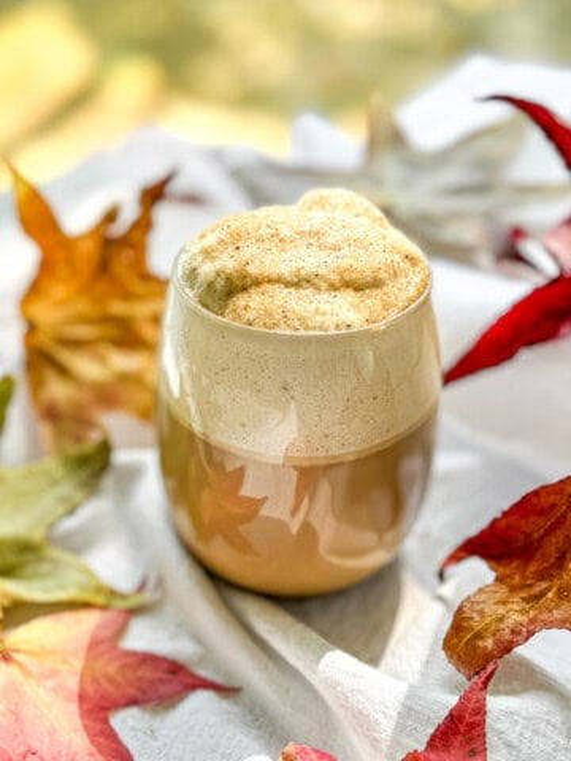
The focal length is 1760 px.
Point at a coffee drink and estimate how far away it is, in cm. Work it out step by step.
Pixel: (298, 393)
Endpoints: (286, 593), (311, 194)
Span in the image = sqrt((311 - 286)**2 + (593 - 194)**2) = 400 px
True span ~ 11.8 cm
Depth = focal length * true span / span in the image = 1760 * 11.8 / 400 = 51.9 cm
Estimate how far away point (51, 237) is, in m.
0.60
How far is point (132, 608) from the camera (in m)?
0.56
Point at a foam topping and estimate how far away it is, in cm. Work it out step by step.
Pixel: (306, 267)
Endpoints: (180, 270), (427, 263)
Span in the image = sqrt((427 - 180)**2 + (270 - 263)**2) = 247 px
True span ~ 7.2 cm
Depth = focal length * true span / span in the image = 1760 * 7.2 / 247 = 51.3 cm
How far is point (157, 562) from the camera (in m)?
0.57
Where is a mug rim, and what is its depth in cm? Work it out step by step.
Pixel: (292, 332)
Endpoints: (178, 294), (416, 309)
Span in the image = sqrt((416 - 178)**2 + (309 - 294)**2) = 238 px
True span ~ 7.1 cm
Depth = focal length * true span / span in the image = 1760 * 7.1 / 238 = 52.5 cm
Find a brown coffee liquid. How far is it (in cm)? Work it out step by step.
Pixel: (292, 509)
Endpoints: (172, 503), (416, 512)
Span in the image = sqrt((416 - 172)**2 + (512 - 503)**2) = 244 px
True span ~ 7.4 cm
Depth = focal length * true span / span in the image = 1760 * 7.4 / 244 = 53.4 cm
